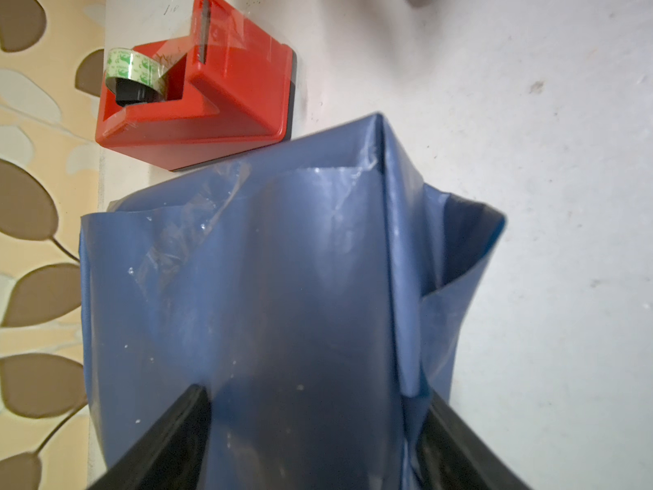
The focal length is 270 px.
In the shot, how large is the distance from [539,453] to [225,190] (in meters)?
0.145

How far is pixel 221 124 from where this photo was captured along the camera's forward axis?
17.2 centimetres

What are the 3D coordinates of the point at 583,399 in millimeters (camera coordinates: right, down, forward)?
(88, 50, 99)

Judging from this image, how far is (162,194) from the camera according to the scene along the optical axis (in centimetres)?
12.2

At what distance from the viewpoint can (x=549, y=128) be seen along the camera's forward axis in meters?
0.112

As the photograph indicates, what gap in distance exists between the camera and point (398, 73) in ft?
0.480

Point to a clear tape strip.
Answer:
[183,229]

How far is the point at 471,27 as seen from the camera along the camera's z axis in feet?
0.426

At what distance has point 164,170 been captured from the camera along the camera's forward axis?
0.893 ft

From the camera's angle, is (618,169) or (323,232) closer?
(323,232)

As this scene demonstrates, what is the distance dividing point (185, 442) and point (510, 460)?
116 millimetres

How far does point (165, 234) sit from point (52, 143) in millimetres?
433

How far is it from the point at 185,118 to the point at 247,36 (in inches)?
2.35

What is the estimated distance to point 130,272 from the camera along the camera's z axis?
4.85 inches

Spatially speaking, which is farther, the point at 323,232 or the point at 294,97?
the point at 294,97

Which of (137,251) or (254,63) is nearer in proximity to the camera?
(137,251)

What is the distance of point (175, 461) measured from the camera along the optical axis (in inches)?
2.77

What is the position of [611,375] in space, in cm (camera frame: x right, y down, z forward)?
(9.4, 4.0, 9.7)

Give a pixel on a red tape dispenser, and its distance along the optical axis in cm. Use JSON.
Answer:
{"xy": [233, 93], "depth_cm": 15.2}
